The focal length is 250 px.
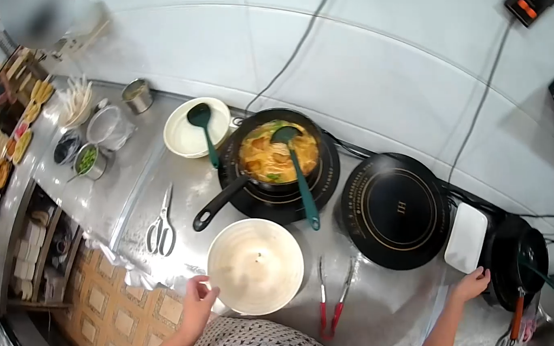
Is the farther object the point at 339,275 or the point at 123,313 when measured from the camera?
the point at 123,313

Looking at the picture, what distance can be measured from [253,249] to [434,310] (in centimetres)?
56.8

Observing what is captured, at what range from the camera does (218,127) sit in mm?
768

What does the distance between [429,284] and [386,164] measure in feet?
1.241

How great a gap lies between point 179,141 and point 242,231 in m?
0.379

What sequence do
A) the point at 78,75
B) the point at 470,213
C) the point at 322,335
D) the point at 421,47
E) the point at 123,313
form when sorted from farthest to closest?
the point at 123,313
the point at 78,75
the point at 470,213
the point at 322,335
the point at 421,47

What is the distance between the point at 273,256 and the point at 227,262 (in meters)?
0.120

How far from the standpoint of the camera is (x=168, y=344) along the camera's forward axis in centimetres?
32.4

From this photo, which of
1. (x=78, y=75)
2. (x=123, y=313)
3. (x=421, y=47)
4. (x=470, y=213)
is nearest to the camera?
(x=421, y=47)

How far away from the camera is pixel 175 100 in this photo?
0.902 metres

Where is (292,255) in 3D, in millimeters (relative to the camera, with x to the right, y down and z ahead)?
(35, 189, 551)

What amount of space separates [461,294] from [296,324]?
41.9 centimetres

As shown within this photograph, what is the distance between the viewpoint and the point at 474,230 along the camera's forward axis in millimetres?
591

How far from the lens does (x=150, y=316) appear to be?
124.1 centimetres

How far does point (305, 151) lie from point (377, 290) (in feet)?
1.386

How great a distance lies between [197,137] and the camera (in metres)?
0.773

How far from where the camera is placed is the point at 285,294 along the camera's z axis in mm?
532

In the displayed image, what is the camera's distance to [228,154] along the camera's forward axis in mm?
671

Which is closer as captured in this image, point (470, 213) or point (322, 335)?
point (322, 335)

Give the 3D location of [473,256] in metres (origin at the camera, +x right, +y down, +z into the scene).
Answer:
(0.610, 0.250, 0.563)

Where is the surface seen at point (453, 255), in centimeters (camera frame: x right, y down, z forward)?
(53.3, 24.2, 58.1)

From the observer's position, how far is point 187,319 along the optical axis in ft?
1.204

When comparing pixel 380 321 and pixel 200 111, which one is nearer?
pixel 380 321
